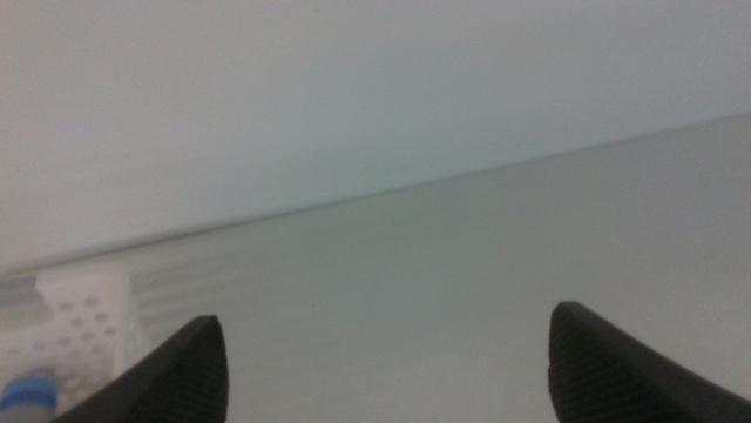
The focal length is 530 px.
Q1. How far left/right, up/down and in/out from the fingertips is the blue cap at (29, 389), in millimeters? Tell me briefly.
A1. 229 mm left, 160 mm down and 183 mm forward to get there.

